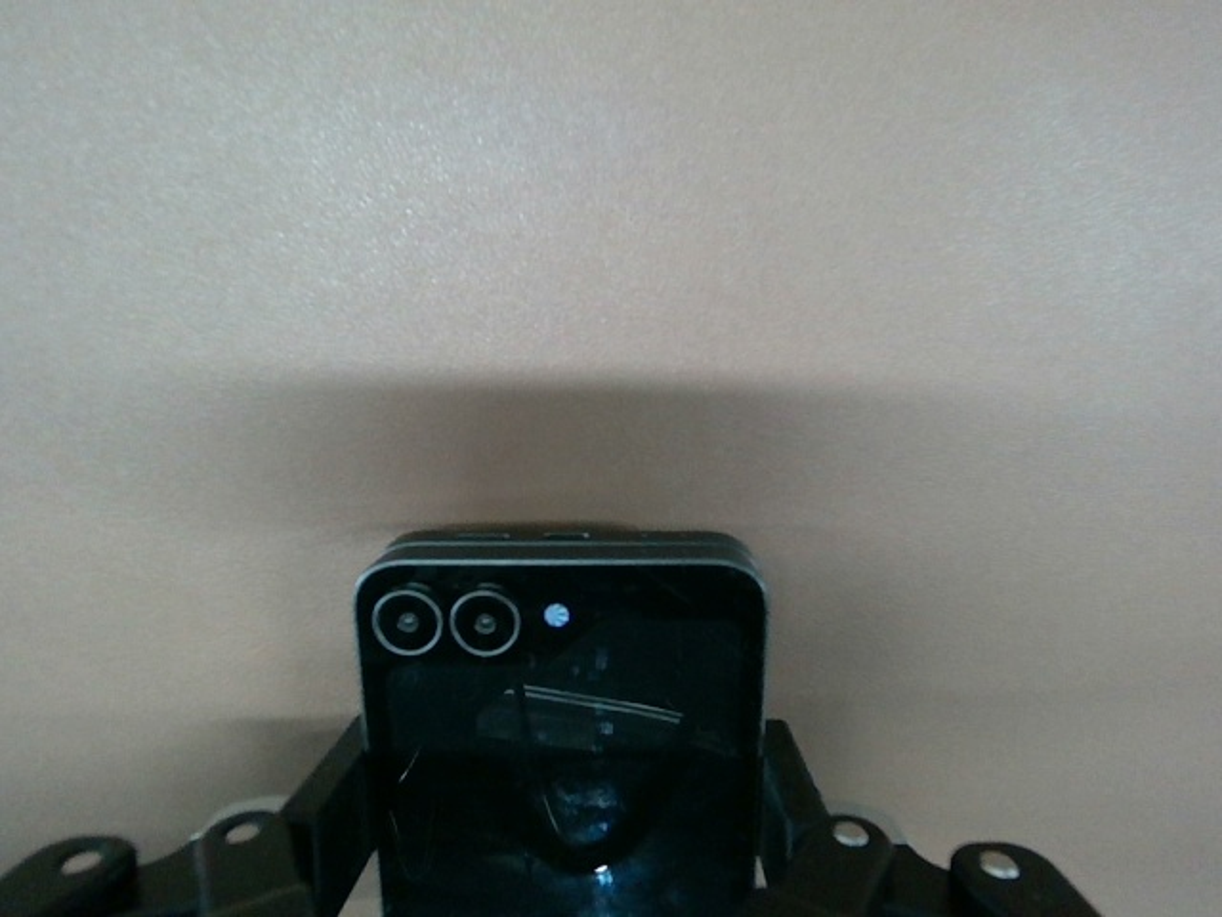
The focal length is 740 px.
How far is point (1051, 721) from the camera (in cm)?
17.8
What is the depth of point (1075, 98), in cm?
14.5
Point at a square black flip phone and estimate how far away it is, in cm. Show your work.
Location: (562, 682)
Edges: (365, 723), (760, 723)
Apparent size = 760 - 365 = 395 px
Real size ~ 6.9 cm
Depth = focal length * real size / apparent size = 740 * 6.9 / 395 = 12.9 cm
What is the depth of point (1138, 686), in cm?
18.0
